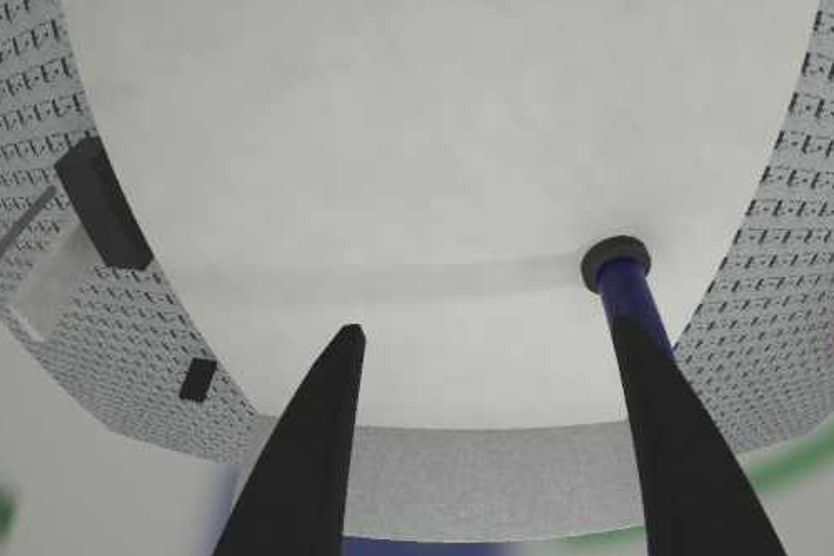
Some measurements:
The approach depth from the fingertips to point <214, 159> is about 0.289 metres.
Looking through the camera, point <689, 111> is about 0.388 metres away.
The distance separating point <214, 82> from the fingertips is 0.391 metres.
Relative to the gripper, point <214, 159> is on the left.
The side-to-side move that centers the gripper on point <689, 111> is 0.220 metres to the right.
